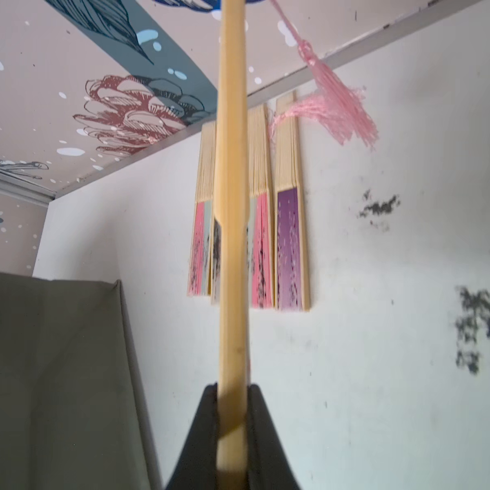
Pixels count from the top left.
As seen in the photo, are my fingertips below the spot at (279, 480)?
No

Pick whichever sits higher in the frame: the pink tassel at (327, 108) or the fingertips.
The pink tassel at (327, 108)

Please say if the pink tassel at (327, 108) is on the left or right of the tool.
Right

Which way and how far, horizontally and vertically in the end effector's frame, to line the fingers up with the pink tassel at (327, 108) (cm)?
8.4 centimetres to the right, then 7.8 centimetres up

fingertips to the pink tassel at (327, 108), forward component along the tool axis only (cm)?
21.0 centimetres

